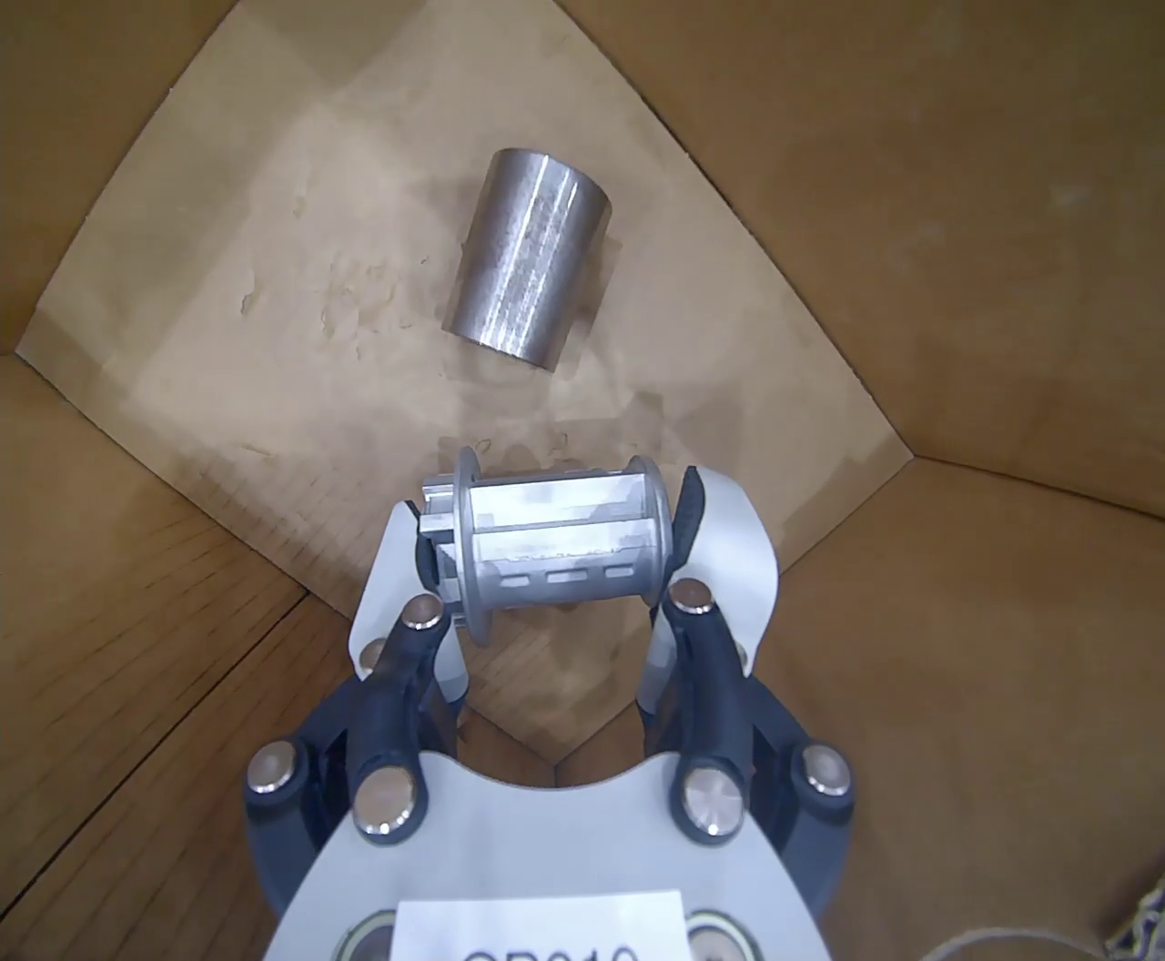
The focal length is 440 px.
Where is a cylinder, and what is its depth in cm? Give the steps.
Position in the image: (527, 261)
Opposite edges: (493, 350), (562, 162)
Apparent size = √((562 − 493)² + (350 − 162)²) = 200 px
True size ≈ 5.5 cm
Depth = focal length × true size / apparent size = 440 × 5.5 / 200 = 12.1 cm
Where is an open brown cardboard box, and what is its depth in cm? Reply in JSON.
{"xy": [1003, 271], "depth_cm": 8.7}
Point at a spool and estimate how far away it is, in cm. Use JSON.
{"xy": [546, 560], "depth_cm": 10.7}
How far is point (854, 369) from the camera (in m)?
0.170
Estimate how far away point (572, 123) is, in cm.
14.3
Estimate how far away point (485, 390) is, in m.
0.164
